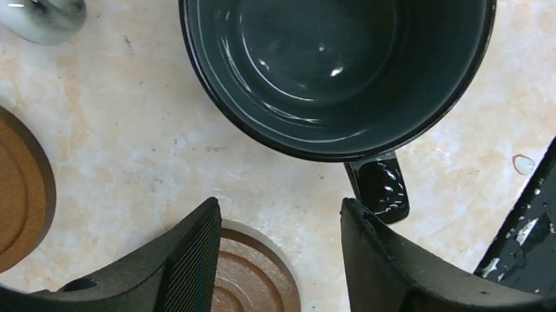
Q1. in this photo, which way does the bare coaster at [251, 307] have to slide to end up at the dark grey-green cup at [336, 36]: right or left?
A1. right

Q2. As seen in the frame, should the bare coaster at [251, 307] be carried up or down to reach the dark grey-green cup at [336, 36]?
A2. up

